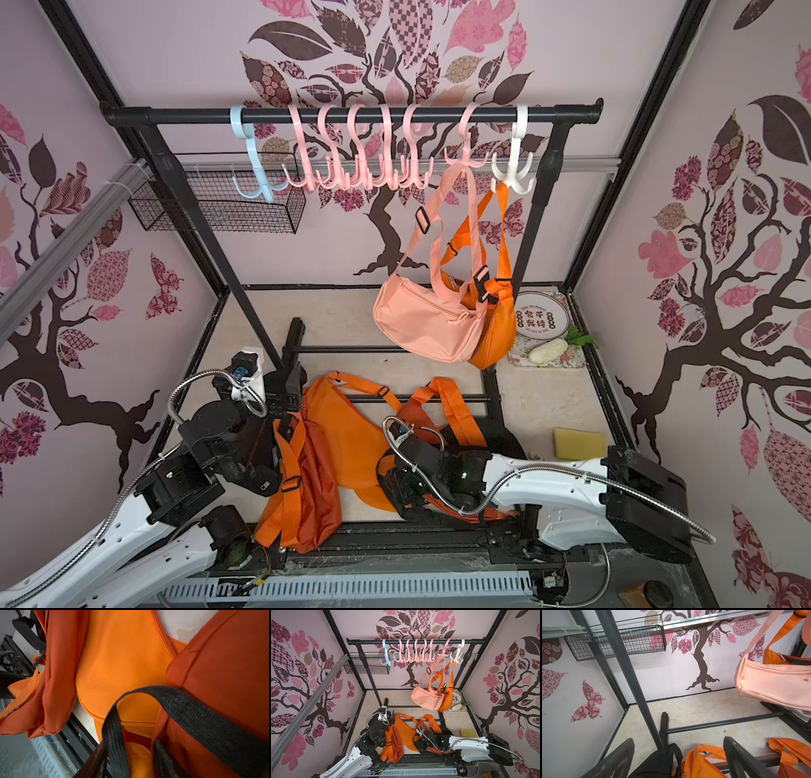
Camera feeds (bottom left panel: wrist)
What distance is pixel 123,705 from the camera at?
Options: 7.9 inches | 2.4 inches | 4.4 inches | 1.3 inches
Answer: 4.4 inches
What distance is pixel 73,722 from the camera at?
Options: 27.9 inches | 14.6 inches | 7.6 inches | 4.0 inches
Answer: 7.6 inches
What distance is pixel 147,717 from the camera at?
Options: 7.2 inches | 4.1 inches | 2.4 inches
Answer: 4.1 inches
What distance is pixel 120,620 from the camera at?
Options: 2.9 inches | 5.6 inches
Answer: 5.6 inches
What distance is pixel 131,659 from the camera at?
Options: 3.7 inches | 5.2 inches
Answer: 5.2 inches
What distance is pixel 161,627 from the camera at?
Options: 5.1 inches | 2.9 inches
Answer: 5.1 inches
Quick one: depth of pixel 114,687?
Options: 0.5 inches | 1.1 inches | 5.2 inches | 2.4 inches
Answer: 5.2 inches
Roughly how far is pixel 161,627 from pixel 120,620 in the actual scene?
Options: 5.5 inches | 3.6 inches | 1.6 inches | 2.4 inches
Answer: 2.4 inches
